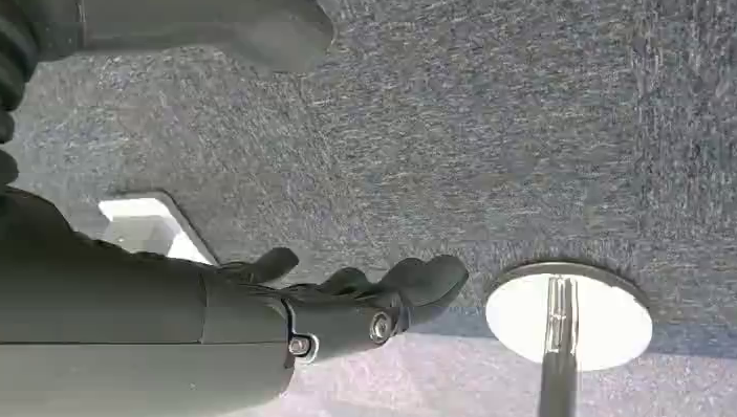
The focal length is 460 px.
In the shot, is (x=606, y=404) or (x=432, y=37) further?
(x=606, y=404)

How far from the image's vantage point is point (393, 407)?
1.509 meters

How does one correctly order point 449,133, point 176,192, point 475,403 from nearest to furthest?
point 449,133 < point 176,192 < point 475,403

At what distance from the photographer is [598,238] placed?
2.667ft

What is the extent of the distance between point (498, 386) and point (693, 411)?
420 millimetres

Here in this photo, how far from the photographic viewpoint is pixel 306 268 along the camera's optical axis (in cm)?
113.4

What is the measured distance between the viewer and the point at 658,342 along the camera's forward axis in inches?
36.87

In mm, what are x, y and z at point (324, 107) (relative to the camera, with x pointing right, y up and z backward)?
(-78, 178, -794)

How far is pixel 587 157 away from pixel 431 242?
0.340 meters

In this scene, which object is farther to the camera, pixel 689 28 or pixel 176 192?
pixel 176 192

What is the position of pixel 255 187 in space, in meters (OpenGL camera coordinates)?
(-0.251, 0.047, -0.988)

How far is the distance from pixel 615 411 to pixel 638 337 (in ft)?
1.267

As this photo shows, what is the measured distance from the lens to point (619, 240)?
801mm

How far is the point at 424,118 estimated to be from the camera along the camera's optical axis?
75.3 centimetres

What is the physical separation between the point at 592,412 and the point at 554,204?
69.0 cm

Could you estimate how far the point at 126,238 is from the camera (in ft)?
3.673

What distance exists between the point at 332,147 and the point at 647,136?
0.499m

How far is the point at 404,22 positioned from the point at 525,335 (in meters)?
0.686

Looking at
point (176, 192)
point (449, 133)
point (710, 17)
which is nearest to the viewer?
point (710, 17)

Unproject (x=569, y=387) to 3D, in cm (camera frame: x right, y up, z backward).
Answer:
(35.0, -31.2, -80.9)

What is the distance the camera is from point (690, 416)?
1065 millimetres

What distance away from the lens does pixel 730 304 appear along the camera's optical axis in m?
0.822

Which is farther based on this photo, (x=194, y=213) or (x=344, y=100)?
(x=194, y=213)
